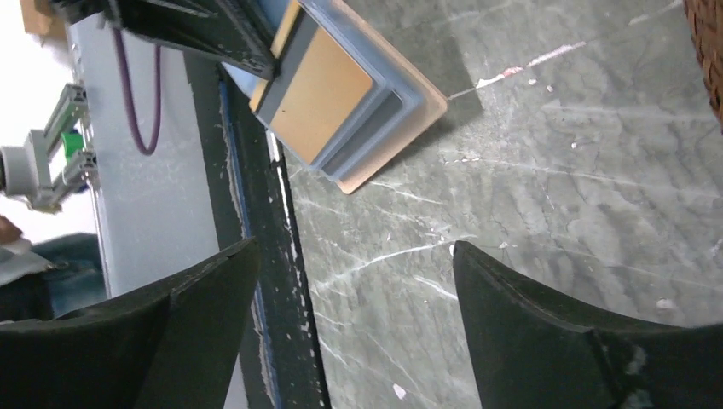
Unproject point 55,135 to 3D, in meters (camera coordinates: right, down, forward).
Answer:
(-0.638, -0.138, 0.747)

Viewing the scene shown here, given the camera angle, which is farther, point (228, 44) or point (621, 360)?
point (228, 44)

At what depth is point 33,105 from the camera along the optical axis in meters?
2.017

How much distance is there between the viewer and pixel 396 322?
0.241 meters

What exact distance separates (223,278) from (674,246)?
0.171 m

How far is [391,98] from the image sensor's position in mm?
178

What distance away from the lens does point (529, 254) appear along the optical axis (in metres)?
0.184

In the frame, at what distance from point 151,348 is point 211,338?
30 mm

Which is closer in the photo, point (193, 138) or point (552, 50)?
point (552, 50)

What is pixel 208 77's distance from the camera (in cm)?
36.3

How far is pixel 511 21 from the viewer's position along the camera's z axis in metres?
0.180

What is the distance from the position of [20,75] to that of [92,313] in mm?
2779

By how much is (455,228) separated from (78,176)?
73.4 cm

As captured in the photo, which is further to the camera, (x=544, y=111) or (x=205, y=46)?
(x=205, y=46)

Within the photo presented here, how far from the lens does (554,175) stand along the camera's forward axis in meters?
0.173

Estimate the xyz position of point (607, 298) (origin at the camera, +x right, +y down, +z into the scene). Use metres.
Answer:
(0.107, 0.043, 0.163)

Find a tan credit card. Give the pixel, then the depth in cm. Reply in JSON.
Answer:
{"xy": [328, 95], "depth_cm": 18.9}

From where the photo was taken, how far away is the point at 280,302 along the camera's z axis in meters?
0.322
